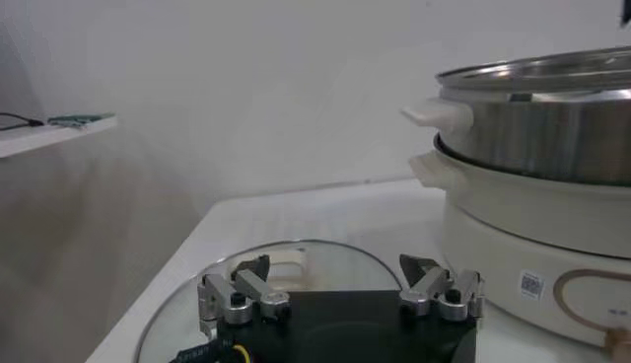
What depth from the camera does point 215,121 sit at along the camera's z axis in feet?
2.136

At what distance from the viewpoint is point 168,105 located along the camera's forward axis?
64.0cm

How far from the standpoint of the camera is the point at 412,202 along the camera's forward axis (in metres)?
0.572

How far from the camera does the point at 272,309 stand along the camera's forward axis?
155mm

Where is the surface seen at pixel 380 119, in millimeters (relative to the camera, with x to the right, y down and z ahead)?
(123, -129, 647)

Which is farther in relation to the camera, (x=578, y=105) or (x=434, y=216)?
(x=434, y=216)

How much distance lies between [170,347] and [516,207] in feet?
1.140

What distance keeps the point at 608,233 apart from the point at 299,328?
0.229m

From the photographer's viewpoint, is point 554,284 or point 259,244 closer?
point 554,284

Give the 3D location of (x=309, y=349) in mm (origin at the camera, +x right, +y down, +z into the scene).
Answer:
(-4, 68, 132)

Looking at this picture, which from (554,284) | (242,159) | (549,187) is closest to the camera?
(549,187)

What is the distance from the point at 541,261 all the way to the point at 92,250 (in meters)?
0.874

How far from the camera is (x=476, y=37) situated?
59.0 centimetres

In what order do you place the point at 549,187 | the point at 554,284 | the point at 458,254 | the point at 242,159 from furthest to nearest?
the point at 242,159 > the point at 458,254 > the point at 554,284 > the point at 549,187

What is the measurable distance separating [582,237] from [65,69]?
2.701ft

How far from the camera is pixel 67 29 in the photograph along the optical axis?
1.943 feet

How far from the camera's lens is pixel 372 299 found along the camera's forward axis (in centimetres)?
16.8

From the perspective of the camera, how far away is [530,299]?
0.901ft

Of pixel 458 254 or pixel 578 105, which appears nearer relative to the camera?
pixel 578 105

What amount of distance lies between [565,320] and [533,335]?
0.109 feet

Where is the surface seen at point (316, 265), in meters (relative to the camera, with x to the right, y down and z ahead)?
(-0.002, 0.106, 0.423)

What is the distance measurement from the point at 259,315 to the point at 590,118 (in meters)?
0.235

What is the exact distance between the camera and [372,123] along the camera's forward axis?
0.650 meters
